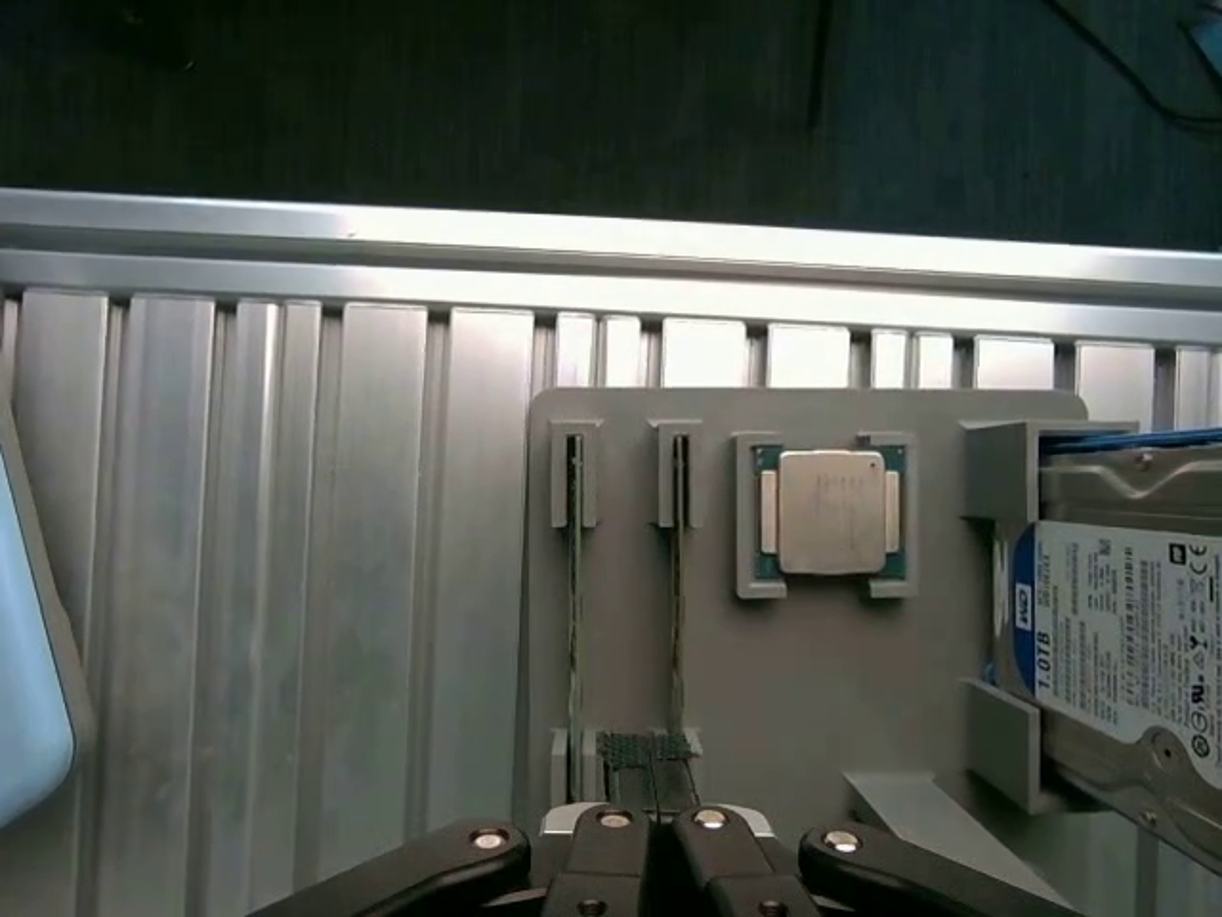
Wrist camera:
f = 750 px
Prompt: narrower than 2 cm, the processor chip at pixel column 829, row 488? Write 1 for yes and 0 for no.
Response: 0

